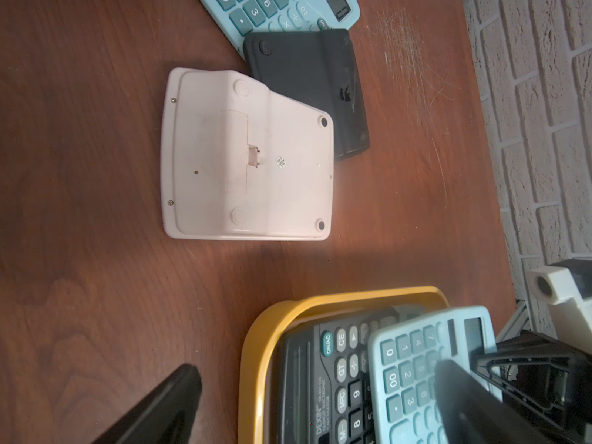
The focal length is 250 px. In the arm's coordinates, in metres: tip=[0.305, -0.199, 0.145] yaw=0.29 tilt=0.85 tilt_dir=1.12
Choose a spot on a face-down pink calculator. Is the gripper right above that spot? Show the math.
Face-down pink calculator: at (246, 154)
Going straight down, the gripper lands at: (218, 313)
Offset right in the picture ≈ 0.004 m
Offset up in the picture ≈ 0.114 m
Picture right, in the arm's axes = (cos(yaw), sin(yaw)) = (cos(0.29), sin(0.29)) = (0.958, 0.286)
Picture up, in the arm's axes = (-sin(yaw), cos(yaw)) = (-0.286, 0.958)
Move = offset right * picture right + offset up * picture up = 0.004 * (0.958, 0.286) + 0.114 * (-0.286, 0.958) = (-0.029, 0.110) m
New position = tip + move = (0.305, -0.199) + (-0.029, 0.110) = (0.276, -0.089) m
Distance to move = sqrt((-0.029)^2 + 0.110^2) = 0.114 m
Lined up (within 0.02 m)? 0.114 >= 0.02, so no
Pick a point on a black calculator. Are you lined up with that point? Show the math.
Black calculator: at (316, 384)
Going straight down, the gripper lands at: (218, 313)
Offset right in the picture ≈ 0.052 m
Offset up in the picture ≈ -0.044 m
Picture right, in the arm's axes = (cos(yaw), sin(yaw)) = (cos(0.29), sin(0.29)) = (0.958, 0.286)
Picture up, in the arm's axes = (-sin(yaw), cos(yaw)) = (-0.286, 0.958)
Move = offset right * picture right + offset up * picture up = 0.052 * (0.958, 0.286) + (-0.044) * (-0.286, 0.958) = (0.062, -0.027) m
New position = tip + move = (0.305, -0.199) + (0.062, -0.027) = (0.367, -0.226) m
Distance to move = sqrt(0.062^2 + (-0.027)^2) = 0.068 m
Lined up (within 0.02 m)? 0.068 >= 0.02, so no
